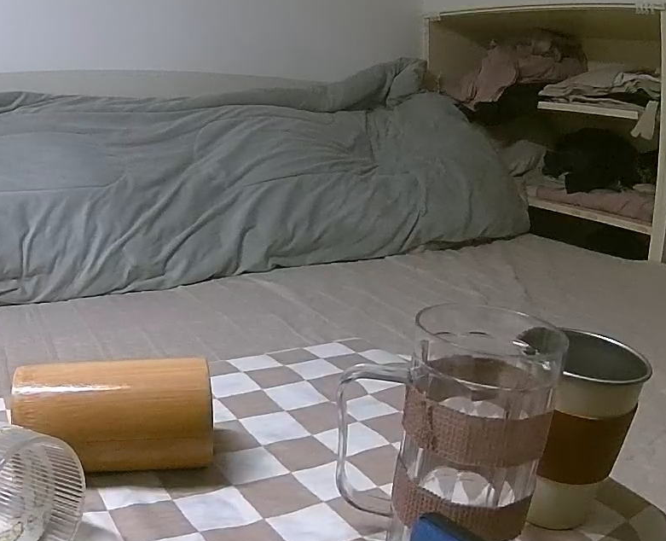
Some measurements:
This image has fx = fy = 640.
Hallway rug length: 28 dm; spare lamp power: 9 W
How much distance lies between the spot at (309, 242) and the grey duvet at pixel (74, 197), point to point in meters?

~0.466 meters.

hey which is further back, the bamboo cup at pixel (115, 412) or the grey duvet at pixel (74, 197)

The grey duvet.

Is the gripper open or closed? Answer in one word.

Unclear

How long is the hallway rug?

28 dm

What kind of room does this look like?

It looks like a bedroom with open shelves in the corner.

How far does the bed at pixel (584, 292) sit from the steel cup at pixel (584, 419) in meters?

~0.919 meters.

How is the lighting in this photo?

The lighting is fairly dim and soft, with the shelves in shadow.

